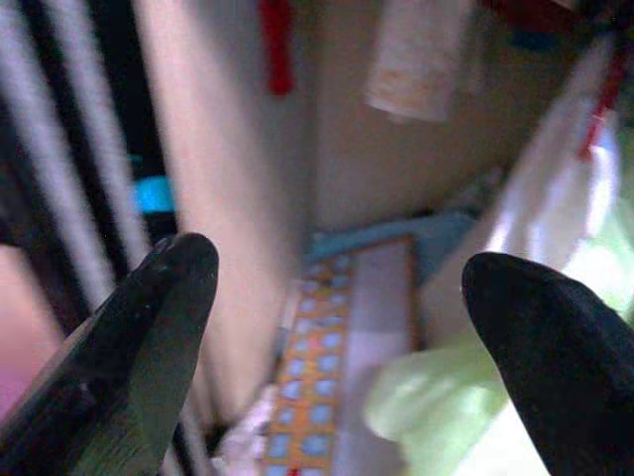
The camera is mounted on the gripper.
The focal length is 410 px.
Point to the patterned orange-and-blue box.
(317, 397)
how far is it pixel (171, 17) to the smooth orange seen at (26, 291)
No smooth orange in view, so I can't say.
Between pixel (237, 370) and pixel (574, 363), what's closest to the camera?
pixel (574, 363)
What's the z-distance of pixel (207, 213) from the camera?
39.9 centimetres
